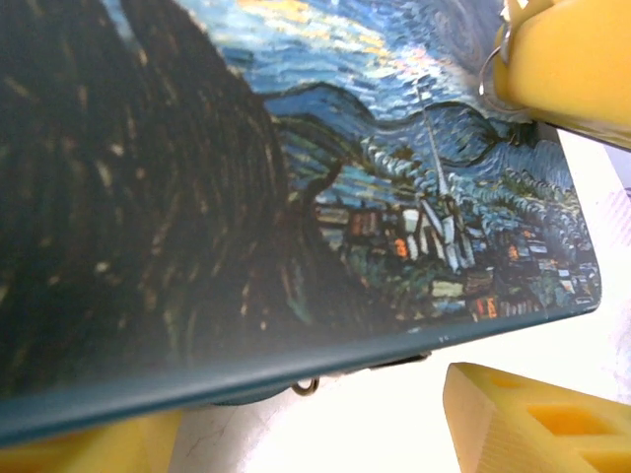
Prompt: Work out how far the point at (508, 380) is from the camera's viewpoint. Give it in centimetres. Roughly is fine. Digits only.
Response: 8

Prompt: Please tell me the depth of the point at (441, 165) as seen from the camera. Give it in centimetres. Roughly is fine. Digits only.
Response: 7

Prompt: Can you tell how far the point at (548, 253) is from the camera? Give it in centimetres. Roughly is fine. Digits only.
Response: 8

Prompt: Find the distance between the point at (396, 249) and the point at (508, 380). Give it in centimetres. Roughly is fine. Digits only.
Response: 5

